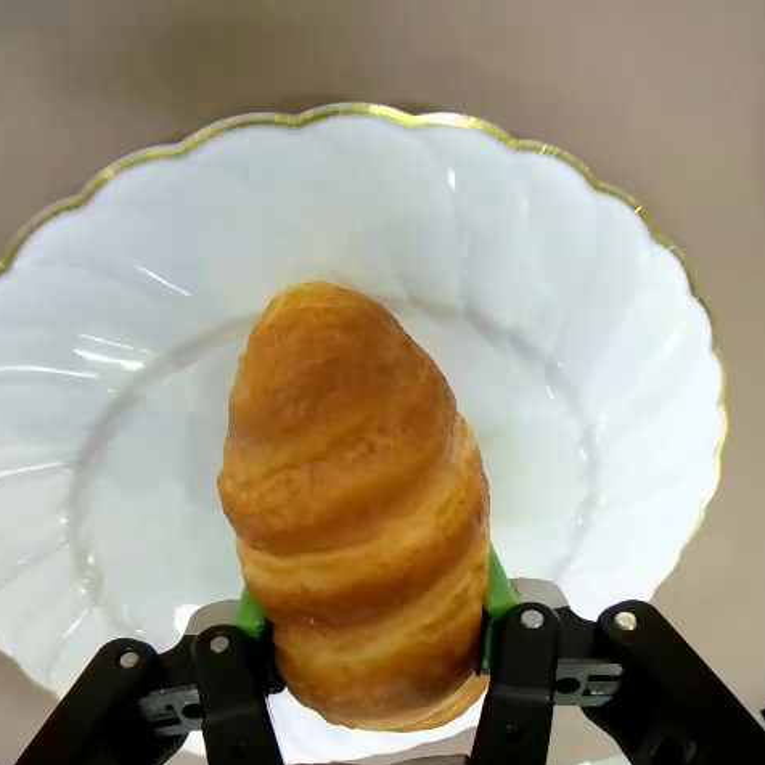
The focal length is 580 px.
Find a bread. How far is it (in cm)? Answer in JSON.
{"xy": [352, 482], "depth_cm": 9.8}
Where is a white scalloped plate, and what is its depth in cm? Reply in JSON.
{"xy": [74, 433], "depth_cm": 12.2}
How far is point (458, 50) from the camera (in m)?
0.10
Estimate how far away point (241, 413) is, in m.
0.10
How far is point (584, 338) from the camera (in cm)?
12.3
